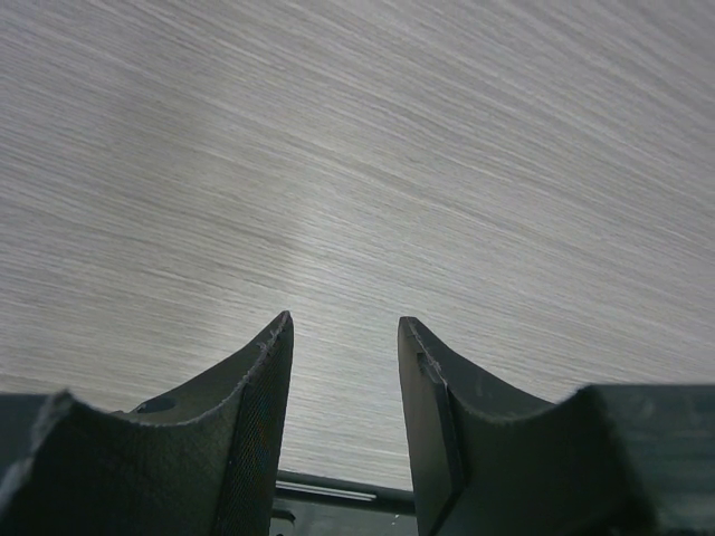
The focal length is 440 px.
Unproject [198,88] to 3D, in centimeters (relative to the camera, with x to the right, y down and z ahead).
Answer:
(-9.8, -11.2, 26.8)

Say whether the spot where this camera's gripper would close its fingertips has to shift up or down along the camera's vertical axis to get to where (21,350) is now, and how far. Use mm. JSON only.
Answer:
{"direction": "down", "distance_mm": 30}

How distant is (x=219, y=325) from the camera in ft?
0.962

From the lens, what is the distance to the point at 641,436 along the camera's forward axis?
3.3 cm

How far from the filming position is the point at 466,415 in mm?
68

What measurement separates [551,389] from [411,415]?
311mm

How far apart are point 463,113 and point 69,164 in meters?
0.259

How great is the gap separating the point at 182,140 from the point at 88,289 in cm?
10.9

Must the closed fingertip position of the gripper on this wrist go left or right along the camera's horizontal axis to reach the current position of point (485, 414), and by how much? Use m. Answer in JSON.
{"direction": "right", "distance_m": 0.021}

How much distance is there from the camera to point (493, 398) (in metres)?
0.078

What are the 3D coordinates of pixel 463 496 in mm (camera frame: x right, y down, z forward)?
(17, 37, 70)

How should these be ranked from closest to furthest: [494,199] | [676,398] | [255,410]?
[676,398]
[255,410]
[494,199]

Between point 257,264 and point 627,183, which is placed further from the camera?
point 627,183

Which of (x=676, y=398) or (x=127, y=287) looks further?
(x=127, y=287)

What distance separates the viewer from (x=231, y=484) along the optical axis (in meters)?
0.070

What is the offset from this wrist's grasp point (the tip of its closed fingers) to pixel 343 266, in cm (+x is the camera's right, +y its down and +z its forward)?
(-0.7, -2.1, 16.1)

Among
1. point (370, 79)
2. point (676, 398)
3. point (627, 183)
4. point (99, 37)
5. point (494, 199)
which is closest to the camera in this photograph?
point (676, 398)

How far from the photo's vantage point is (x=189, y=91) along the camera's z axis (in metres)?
0.267

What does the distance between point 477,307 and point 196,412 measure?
0.302 meters

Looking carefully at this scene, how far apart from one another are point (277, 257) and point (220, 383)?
214mm

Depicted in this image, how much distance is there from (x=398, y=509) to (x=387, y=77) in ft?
1.089

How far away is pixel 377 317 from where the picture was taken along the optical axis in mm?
324

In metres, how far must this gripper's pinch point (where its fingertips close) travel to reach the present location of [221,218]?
0.167

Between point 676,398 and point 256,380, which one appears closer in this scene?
point 676,398

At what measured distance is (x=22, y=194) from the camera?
251mm

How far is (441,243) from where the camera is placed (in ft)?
1.079

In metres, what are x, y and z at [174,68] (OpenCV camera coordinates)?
(-0.111, -0.122, 0.262)
